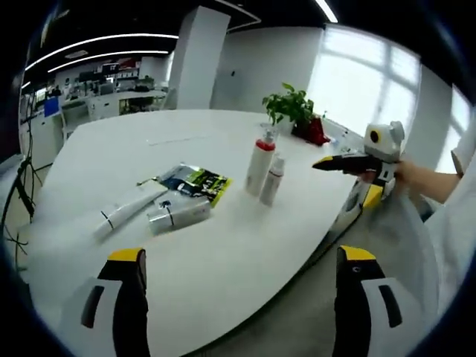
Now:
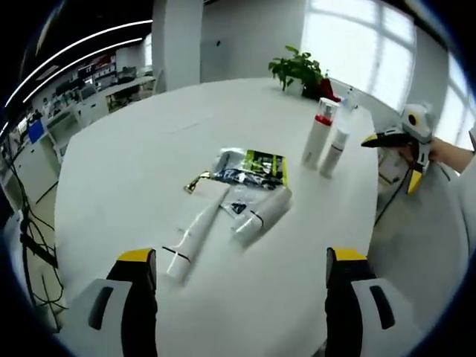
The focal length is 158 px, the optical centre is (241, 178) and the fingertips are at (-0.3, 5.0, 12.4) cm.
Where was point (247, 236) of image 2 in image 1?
[158, 227]
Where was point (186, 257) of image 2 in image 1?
[111, 224]
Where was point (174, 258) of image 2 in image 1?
[104, 221]
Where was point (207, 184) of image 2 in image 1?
[151, 184]
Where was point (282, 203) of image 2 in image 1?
[198, 210]
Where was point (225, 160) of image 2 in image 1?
[177, 171]
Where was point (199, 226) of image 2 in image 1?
[129, 208]
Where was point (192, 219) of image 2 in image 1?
[127, 202]
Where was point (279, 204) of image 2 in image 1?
[194, 210]
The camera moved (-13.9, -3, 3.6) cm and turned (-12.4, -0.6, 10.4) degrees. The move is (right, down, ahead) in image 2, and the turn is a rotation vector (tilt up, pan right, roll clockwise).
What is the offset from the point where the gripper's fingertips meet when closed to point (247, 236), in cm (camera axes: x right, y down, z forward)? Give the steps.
Match in image 1: (158, 227)
Lens distortion: too large to triangulate
Estimated depth ≈ 22.0 cm
Right of the camera ≈ 0.9 cm
Down from the camera ≈ 8.4 cm
From the fingertips = (right, down, depth) − fingertips = (0.9, 8.4, 22.0) − (-0.3, 5.0, 12.4) = (1.2, 3.4, 9.6) cm
Would closing now pinch that exact spot? no
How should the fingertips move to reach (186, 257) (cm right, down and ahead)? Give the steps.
Match in image 1: (111, 224)
Lens distortion: too large to triangulate
Estimated depth ≈ 18.0 cm
Right of the camera ≈ -7.2 cm
Down from the camera ≈ 10.4 cm
From the fingertips = (right, down, depth) − fingertips = (-7.2, 10.4, 18.0) − (-0.3, 5.0, 12.4) = (-6.9, 5.4, 5.6) cm
Would closing now pinch that exact spot? no
